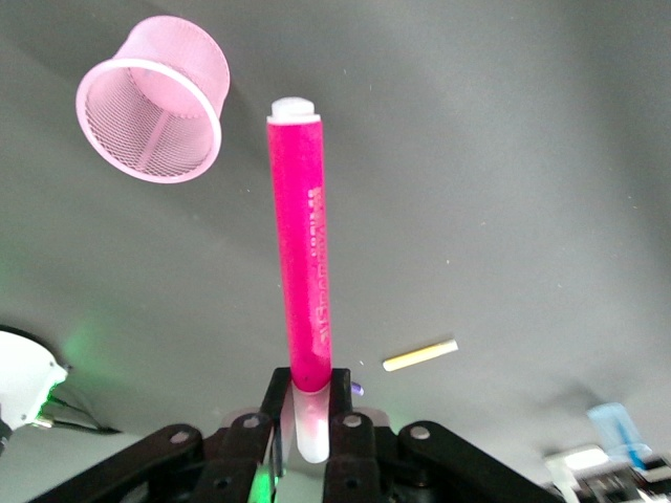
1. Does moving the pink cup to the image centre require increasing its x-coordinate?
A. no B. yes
B
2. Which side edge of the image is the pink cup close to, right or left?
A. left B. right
A
